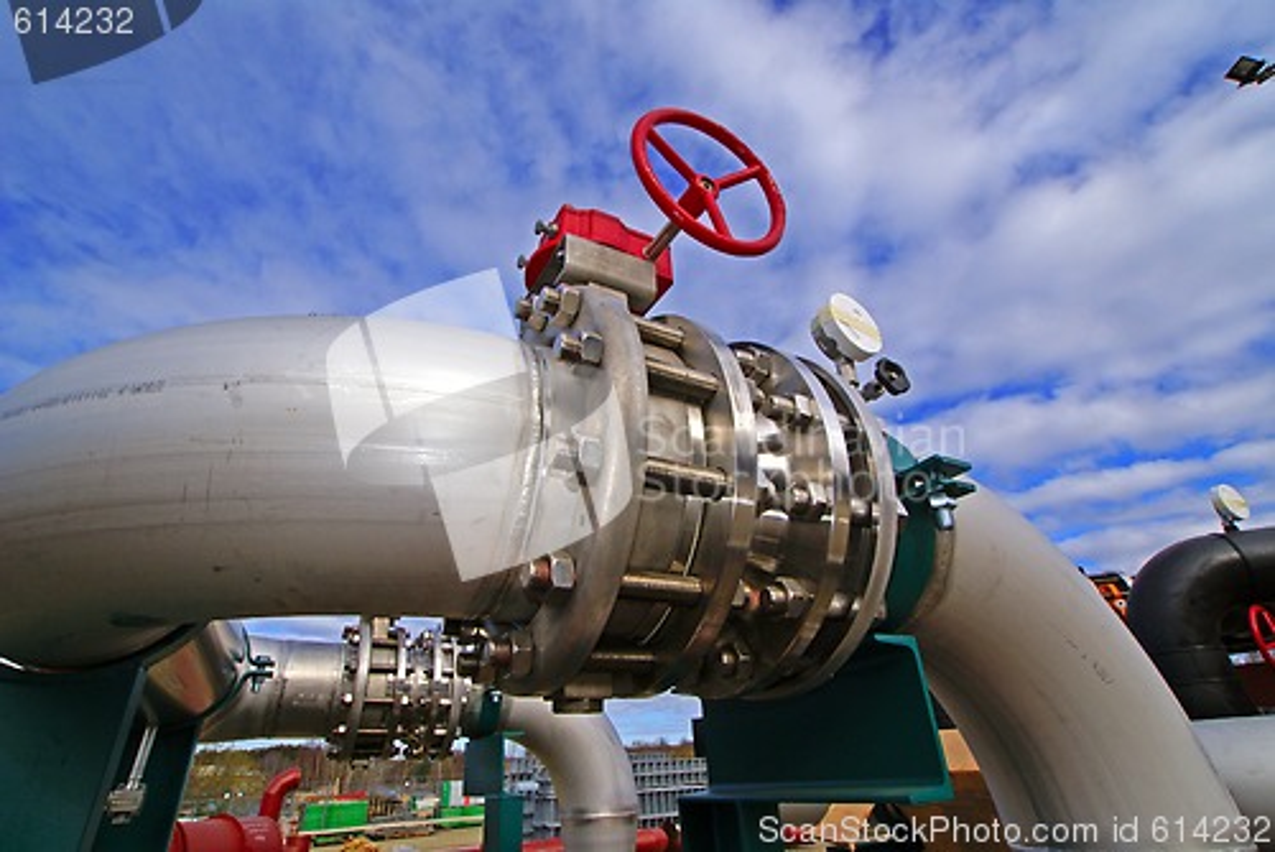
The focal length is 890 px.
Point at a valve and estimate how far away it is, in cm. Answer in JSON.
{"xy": [636, 248], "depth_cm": 146.4}
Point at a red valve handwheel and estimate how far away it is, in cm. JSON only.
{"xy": [705, 182], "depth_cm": 142.5}
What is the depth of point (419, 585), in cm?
113.5
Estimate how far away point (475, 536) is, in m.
1.134
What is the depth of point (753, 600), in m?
1.212
